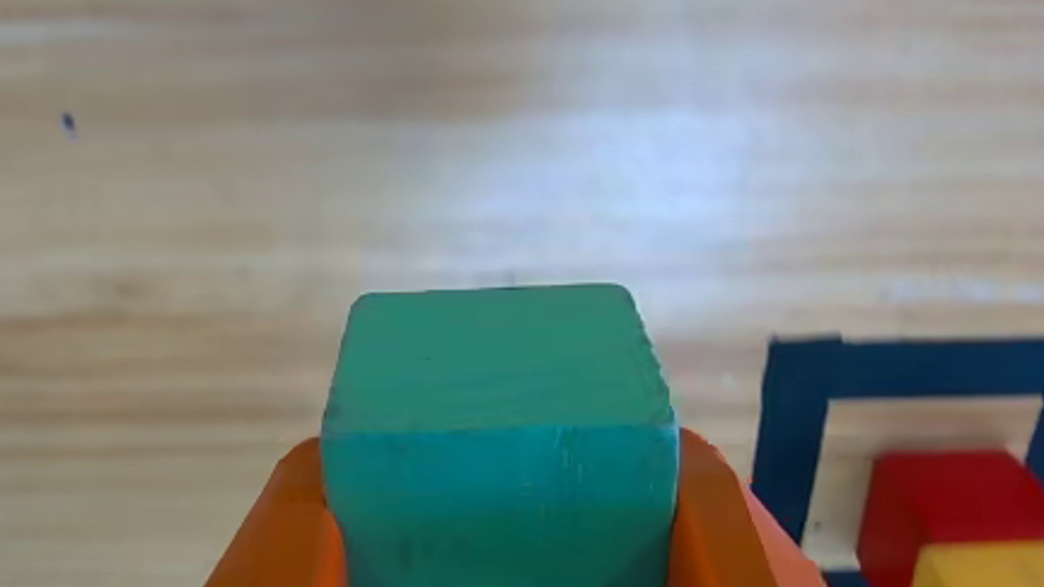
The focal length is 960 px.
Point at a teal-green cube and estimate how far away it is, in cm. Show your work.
Location: (499, 440)
Endpoints: (327, 488), (675, 481)
Apparent span = sqrt((675 - 327)^2 + (488 - 481)^2) = 348 px
Real span ≈ 4.1 cm
Distance from the camera = focal length * real span / apparent span = 960 * 4.1 / 348 = 11.3 cm
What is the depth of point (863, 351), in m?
0.27
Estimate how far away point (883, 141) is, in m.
0.24
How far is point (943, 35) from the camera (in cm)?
22.8
